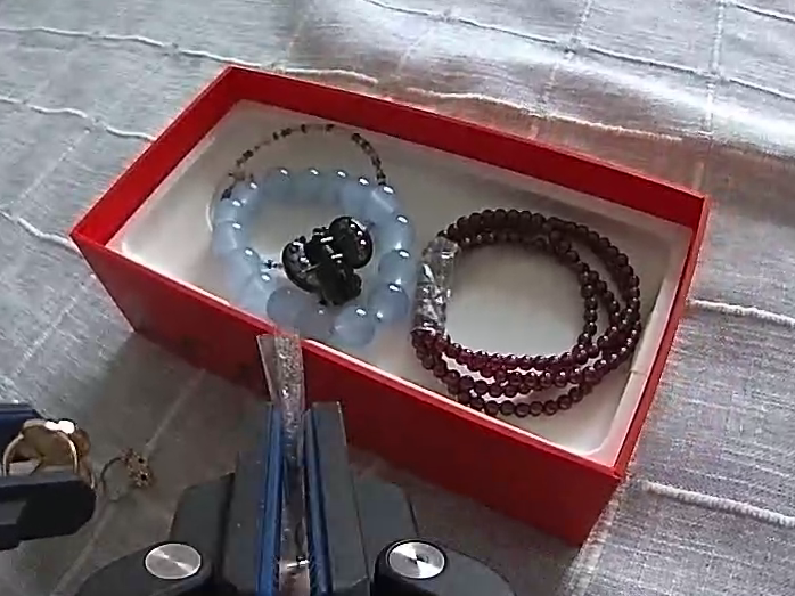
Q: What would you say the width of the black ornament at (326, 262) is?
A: 2.4 cm
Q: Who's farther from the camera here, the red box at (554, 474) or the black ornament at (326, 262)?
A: the black ornament
